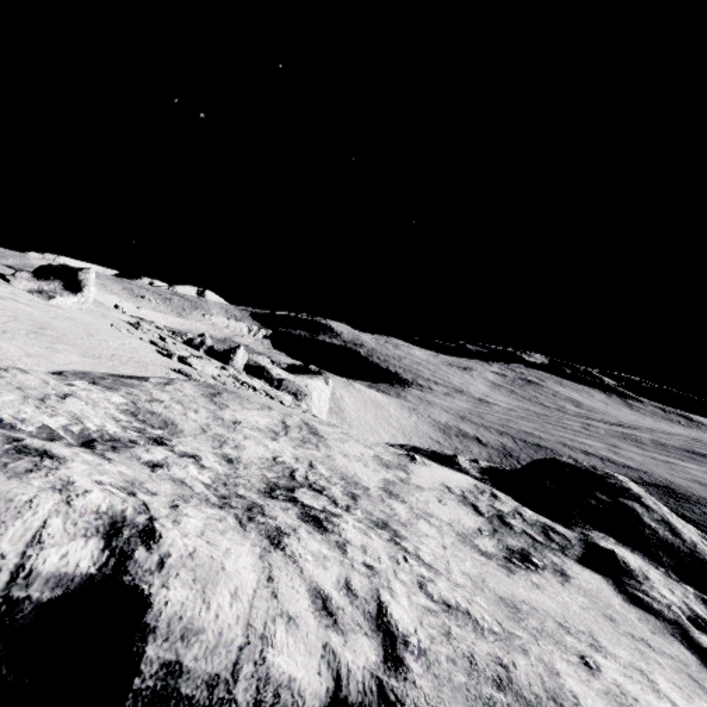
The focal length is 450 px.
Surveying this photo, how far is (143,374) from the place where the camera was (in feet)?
48.7

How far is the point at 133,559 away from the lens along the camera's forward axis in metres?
3.86

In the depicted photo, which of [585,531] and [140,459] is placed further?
[585,531]

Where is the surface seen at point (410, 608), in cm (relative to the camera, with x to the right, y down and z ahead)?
(69, 310, 569)

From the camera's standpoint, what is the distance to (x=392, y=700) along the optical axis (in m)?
4.46

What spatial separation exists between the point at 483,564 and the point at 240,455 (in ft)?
16.0

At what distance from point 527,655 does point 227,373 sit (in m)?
26.7

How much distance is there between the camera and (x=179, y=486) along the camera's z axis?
5.85m

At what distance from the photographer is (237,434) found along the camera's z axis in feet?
32.3

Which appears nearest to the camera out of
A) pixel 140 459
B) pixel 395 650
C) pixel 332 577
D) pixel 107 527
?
pixel 107 527

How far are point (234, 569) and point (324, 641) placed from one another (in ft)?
3.66

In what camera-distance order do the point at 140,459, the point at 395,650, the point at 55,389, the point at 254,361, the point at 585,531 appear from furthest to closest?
the point at 254,361 > the point at 585,531 > the point at 55,389 > the point at 140,459 > the point at 395,650

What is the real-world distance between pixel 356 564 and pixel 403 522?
9.46 feet

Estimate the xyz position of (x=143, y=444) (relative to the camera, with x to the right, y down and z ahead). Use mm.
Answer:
(-3304, 1423, 7084)

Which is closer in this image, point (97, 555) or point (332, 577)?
point (97, 555)

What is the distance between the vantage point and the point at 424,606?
19.4ft

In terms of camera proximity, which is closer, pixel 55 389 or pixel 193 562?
pixel 193 562

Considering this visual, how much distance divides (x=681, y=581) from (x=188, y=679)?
477 inches

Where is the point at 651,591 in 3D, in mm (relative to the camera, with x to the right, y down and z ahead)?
(6214, 4955, 9795)

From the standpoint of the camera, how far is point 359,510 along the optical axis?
8343mm

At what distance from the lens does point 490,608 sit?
268 inches

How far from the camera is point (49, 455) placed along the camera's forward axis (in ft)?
15.0

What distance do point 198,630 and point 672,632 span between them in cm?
935
